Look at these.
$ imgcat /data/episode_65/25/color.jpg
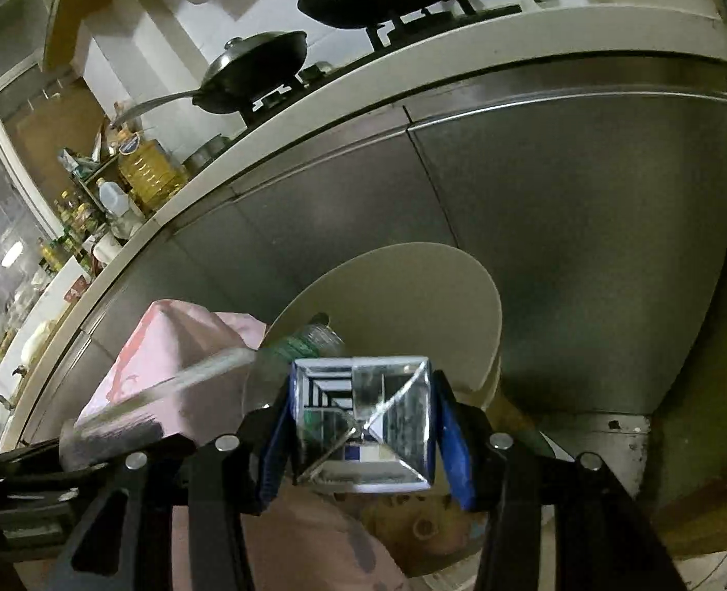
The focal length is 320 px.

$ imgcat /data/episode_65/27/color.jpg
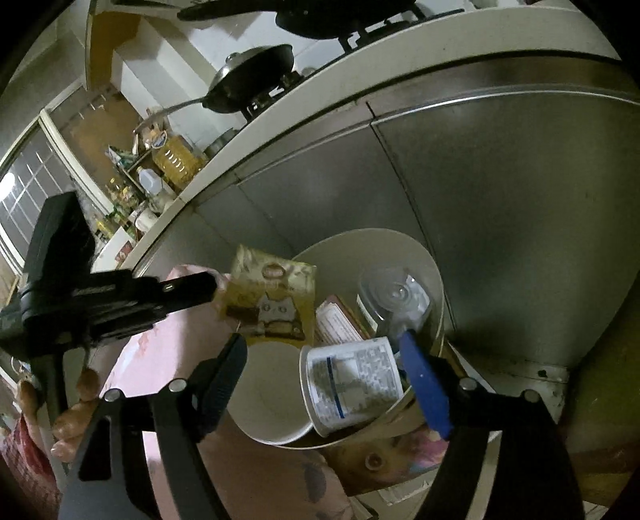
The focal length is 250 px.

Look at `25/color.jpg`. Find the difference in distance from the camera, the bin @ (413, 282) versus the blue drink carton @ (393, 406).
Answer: Around 6.9 inches.
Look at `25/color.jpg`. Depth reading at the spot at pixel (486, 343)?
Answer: Around 6.8 inches.
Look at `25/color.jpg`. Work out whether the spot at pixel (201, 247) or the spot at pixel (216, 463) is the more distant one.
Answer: The spot at pixel (201, 247).
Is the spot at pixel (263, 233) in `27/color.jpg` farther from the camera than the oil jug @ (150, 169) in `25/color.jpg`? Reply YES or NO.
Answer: NO.
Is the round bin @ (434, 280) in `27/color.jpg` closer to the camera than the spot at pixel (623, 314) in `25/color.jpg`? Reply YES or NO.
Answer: YES.
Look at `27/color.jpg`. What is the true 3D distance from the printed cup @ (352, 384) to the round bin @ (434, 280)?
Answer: Around 3.5 inches.
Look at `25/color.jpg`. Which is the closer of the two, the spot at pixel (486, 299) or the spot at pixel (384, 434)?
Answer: The spot at pixel (384, 434).
